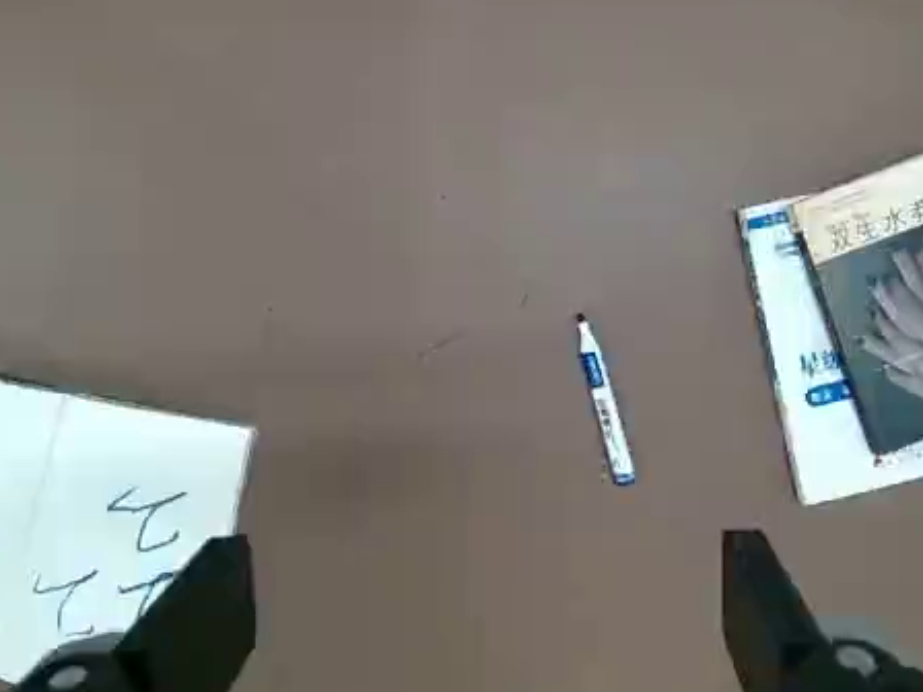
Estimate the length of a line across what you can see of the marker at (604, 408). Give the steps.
True span ≈ 13.5 cm
Opposite edges: (579, 316), (626, 485)
Span in the image = √((626 - 579)² + (485 - 316)²) = 175 px
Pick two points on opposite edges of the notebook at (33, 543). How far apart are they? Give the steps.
True span ≈ 21.1 cm
Opposite edges: (6, 678), (65, 393)
Span in the image = √((65 - 6)² + (678 - 393)²) = 291 px
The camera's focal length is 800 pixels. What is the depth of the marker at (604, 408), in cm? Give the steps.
Distance from the camera = focal length × true span / span in the image = 800 × 13.5 / 175 = 61.7 cm
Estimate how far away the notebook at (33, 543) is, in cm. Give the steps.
Distance from the camera = focal length × true span / span in the image = 800 × 21.1 / 291 = 58.0 cm
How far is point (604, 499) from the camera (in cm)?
62.2
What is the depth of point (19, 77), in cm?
59.1
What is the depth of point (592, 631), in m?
0.62
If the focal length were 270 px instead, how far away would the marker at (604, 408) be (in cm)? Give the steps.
Distance from the camera = focal length × true span / span in the image = 270 × 13.5 / 175 = 20.8 cm
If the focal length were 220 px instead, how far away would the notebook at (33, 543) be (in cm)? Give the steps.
Distance from the camera = focal length × true span / span in the image = 220 × 21.1 / 291 = 16.0 cm
